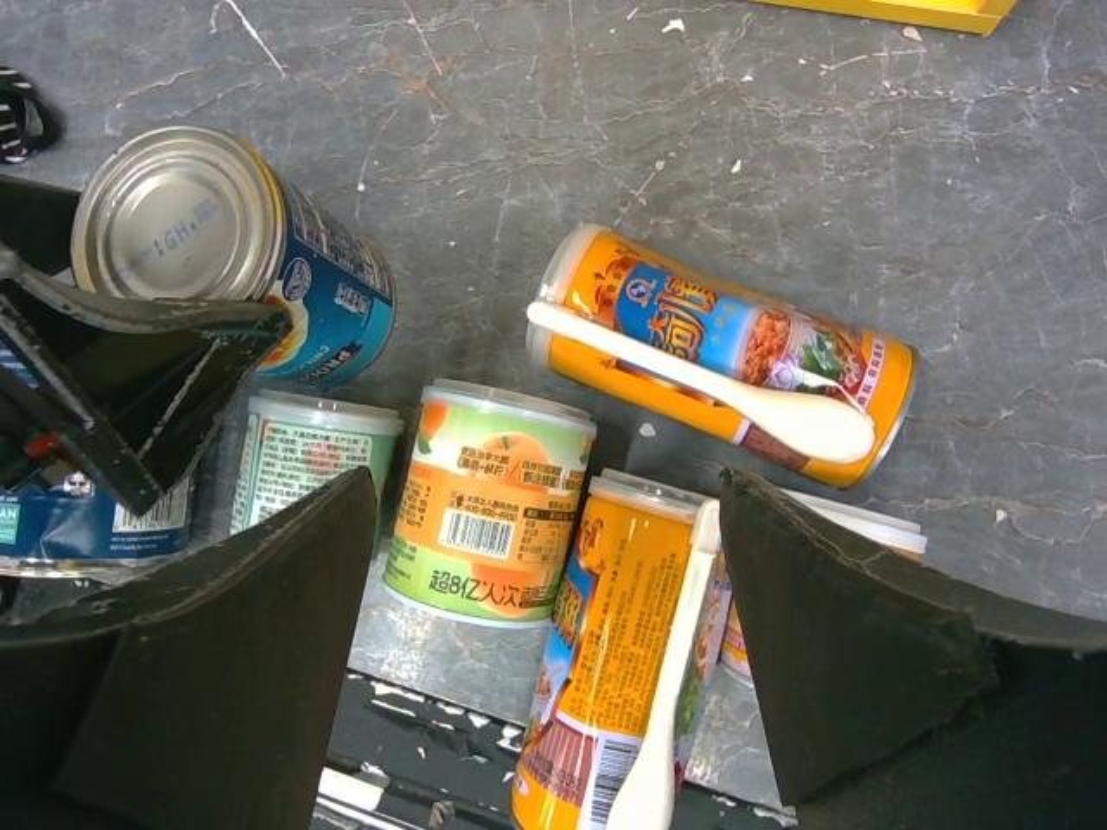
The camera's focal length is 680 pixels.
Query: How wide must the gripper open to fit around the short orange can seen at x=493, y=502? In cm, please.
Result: Best guess: 7.2 centimetres.
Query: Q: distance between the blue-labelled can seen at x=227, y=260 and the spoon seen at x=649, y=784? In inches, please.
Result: 9.4 inches
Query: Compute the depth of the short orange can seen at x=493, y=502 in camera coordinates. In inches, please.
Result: Maybe 10.0 inches.
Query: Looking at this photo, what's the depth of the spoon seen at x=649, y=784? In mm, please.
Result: Looks like 238 millimetres.
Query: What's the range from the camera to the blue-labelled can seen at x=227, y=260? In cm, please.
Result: The blue-labelled can seen at x=227, y=260 sits about 24.0 centimetres away.
